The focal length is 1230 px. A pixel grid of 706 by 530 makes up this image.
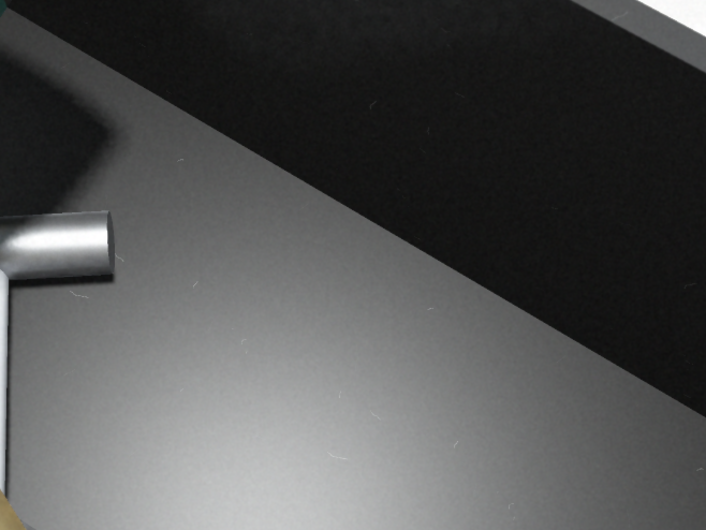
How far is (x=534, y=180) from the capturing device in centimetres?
43.0

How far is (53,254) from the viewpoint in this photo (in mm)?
504

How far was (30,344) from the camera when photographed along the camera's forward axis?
1.688ft

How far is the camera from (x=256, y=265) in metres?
0.533

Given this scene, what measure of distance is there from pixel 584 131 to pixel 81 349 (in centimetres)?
24.0

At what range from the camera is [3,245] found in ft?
1.646

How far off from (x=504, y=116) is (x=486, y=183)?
0.168 feet

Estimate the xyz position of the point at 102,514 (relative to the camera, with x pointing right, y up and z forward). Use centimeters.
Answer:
(-10.0, -10.0, 49.2)

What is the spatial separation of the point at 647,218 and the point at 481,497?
0.498 ft

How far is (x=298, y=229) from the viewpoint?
540mm

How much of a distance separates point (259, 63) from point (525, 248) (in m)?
0.125

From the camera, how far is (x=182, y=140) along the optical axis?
1.809 ft

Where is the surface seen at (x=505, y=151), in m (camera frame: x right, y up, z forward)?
(0.053, 0.039, 0.424)

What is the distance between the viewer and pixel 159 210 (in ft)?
1.768

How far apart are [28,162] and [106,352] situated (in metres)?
0.096

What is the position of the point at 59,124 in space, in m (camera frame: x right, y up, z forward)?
(-0.132, 0.063, 0.551)

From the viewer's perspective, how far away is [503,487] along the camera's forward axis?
505 mm
